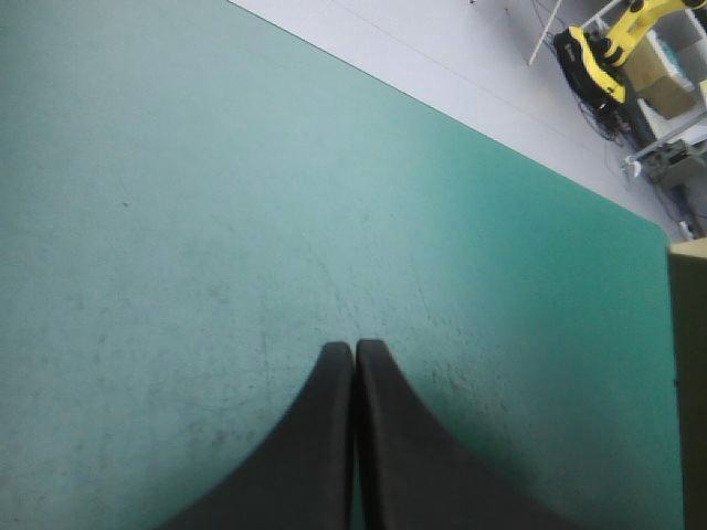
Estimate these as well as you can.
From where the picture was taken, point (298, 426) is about 0.082 m away.
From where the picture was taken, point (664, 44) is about 3.945 m away.
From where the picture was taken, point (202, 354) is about 0.294 m away.
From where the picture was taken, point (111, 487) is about 0.237 m away.
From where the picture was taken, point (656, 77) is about 3.771 m away.
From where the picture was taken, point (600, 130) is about 3.561 m away.
